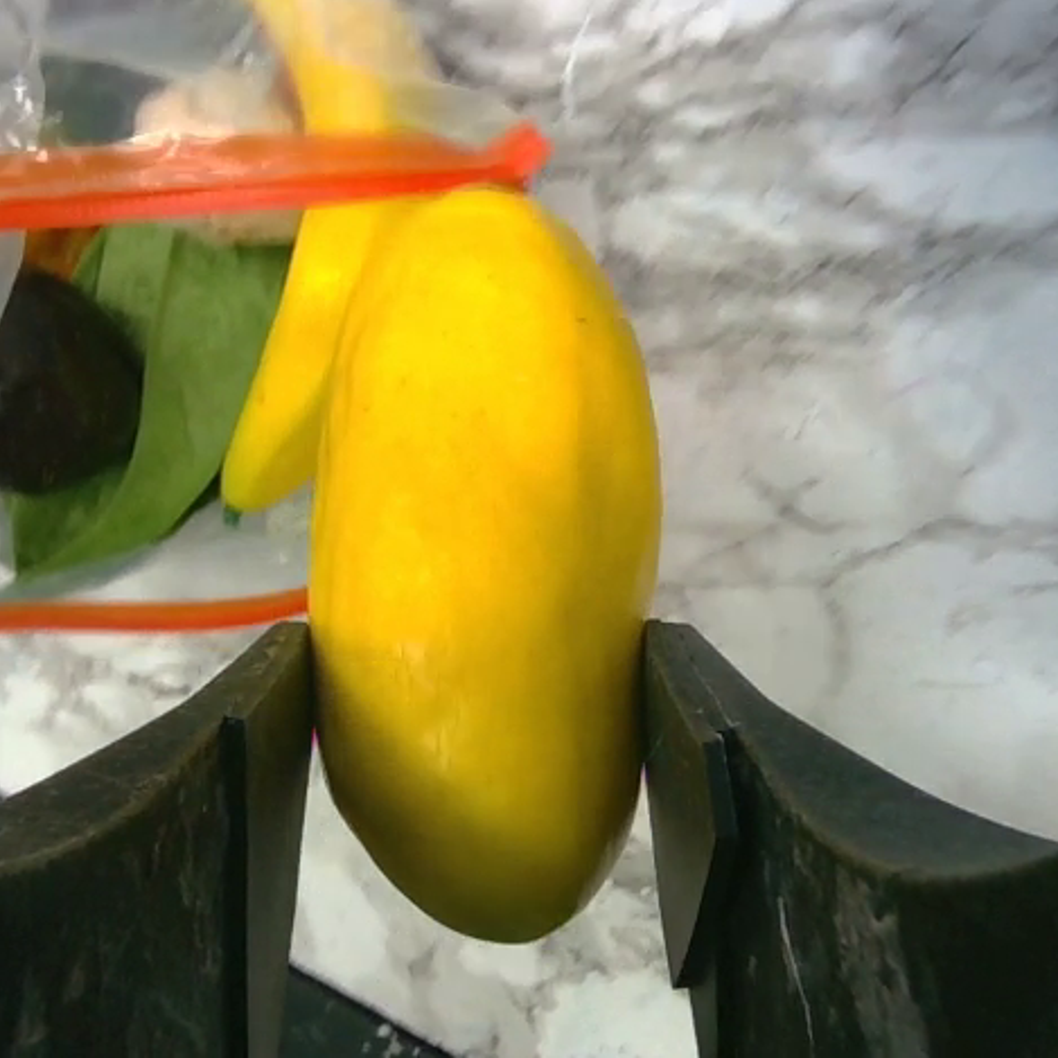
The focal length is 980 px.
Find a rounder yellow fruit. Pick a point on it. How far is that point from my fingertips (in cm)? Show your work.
Where the fingertips would meet: pixel (485, 644), depth ≈ 14.9 cm
Rounder yellow fruit: pixel (486, 517), depth ≈ 12.6 cm
Forward = object depth - fingertip depth = 12.6 - 14.9 = -2.3 cm
Right of the fingertips ≈ 0.1 cm
Down from the fingertips ≈ -1.9 cm
Straight-line distance = √(forward² + right² + down²) = √((-2.3)² + 0.1² + (-1.9)²) = 3.0 cm
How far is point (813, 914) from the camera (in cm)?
6.8
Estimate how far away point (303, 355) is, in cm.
22.1
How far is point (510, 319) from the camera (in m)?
0.135
